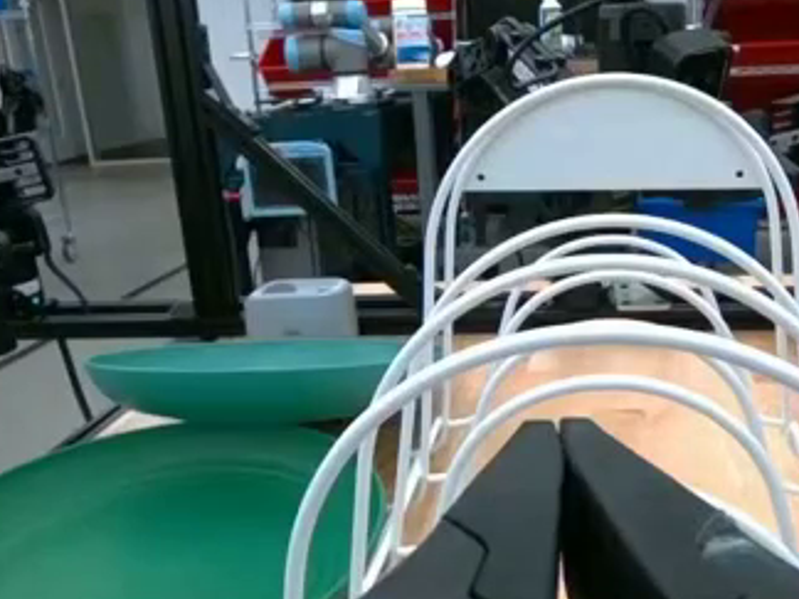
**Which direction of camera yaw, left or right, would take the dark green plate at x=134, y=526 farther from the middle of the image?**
right

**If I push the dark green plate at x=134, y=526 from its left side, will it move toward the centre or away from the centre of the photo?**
toward the centre

